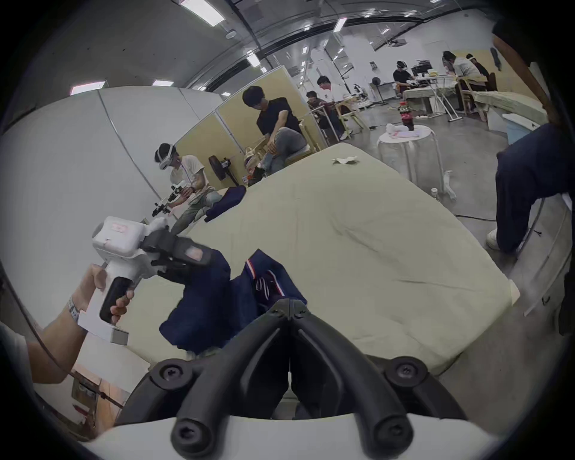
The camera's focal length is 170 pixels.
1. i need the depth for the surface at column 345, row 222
0.40 metres
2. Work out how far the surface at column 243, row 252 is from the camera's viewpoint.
0.52 metres
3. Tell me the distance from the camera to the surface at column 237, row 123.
1.80 metres
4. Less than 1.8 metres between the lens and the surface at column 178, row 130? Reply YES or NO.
NO
